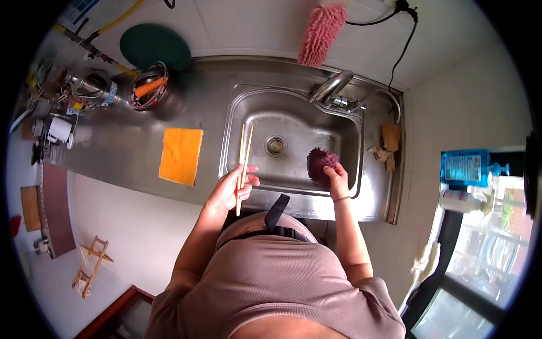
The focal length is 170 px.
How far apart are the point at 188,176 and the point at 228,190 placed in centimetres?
29.8

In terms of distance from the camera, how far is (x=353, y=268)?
0.367 meters

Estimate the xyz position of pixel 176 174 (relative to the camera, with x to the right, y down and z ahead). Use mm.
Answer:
(-384, -4, 615)

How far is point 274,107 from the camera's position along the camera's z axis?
0.709m

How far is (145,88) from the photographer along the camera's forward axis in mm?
523

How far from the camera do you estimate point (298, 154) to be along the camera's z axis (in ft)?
2.749

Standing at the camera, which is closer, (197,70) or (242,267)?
(242,267)

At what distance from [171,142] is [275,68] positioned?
0.542 metres

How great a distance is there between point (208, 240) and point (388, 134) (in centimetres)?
77.5

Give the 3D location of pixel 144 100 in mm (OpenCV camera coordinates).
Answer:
(-595, -352, 587)

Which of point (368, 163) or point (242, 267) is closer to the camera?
point (242, 267)

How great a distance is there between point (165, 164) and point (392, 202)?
985 mm

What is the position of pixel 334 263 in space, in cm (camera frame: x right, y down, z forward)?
(12.1, 17.0, 29.2)

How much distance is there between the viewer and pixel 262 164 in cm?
83.7

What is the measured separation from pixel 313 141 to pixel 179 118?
2.079 ft

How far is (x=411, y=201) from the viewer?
0.535 metres

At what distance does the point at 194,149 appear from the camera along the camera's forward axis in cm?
61.4

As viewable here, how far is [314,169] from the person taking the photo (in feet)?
1.893

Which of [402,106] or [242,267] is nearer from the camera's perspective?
[242,267]

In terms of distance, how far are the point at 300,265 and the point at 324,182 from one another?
0.338 metres

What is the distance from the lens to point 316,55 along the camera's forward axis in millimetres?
408
